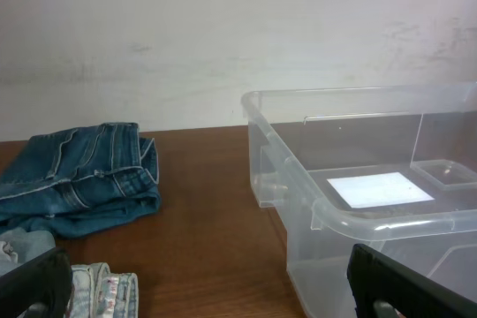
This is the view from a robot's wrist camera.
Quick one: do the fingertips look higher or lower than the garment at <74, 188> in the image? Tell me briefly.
In the image, the fingertips appear lower than the garment at <74, 188>.
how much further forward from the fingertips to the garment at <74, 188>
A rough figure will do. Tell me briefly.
204 mm in the pointing direction.
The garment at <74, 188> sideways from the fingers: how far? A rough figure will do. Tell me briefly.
Around 154 mm left.
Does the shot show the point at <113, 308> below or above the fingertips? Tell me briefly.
The point at <113, 308> appears below the fingertips in the shot.
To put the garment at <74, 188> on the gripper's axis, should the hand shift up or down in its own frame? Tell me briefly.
Shift down.
